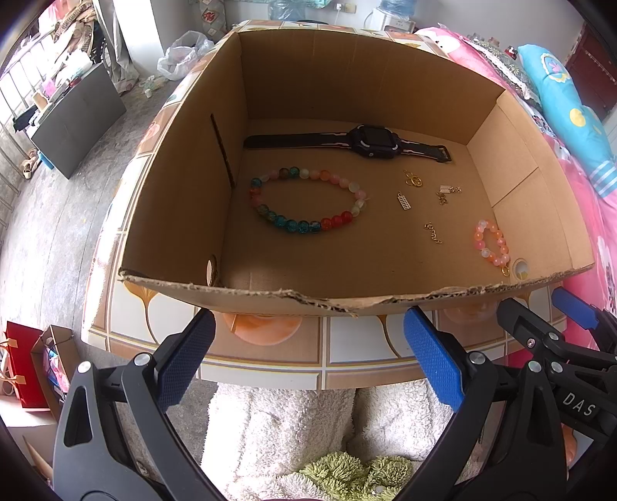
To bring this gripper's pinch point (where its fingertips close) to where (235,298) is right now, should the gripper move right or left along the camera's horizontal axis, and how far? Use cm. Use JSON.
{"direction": "left", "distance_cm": 2.2}

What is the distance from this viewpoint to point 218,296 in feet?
0.217

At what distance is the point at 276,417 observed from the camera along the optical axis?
6.29 inches

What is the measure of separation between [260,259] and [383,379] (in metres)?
0.131

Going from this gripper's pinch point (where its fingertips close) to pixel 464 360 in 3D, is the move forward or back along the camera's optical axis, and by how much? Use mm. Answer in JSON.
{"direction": "back", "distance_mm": 70}

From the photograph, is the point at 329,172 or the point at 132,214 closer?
the point at 132,214

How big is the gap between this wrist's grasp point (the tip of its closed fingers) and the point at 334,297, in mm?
39

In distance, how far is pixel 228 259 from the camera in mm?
170

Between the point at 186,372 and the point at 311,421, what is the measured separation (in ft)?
0.471

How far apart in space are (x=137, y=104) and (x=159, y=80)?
0.723 ft

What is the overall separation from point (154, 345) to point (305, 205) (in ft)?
0.555

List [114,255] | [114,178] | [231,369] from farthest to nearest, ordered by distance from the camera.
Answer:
1. [114,178]
2. [114,255]
3. [231,369]

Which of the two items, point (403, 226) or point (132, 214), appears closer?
point (132, 214)

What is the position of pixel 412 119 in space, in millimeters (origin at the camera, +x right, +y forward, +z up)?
(117, 226, 145)

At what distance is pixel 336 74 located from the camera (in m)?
0.182

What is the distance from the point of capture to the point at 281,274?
16.9 cm

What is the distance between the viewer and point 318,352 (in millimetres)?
157

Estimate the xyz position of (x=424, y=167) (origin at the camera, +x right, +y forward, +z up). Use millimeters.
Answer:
(123, 221, 84)

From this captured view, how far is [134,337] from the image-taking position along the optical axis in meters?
0.144

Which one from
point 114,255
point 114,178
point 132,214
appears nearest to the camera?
point 132,214

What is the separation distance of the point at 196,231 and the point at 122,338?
0.132 m

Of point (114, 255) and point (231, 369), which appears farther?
point (114, 255)

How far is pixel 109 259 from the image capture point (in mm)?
167

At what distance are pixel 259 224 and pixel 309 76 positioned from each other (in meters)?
0.150

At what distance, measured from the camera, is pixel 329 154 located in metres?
0.215

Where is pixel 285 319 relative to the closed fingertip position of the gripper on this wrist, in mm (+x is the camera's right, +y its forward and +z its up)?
(-17, 33, -19)

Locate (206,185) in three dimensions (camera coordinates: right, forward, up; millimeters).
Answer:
(-63, 131, 37)
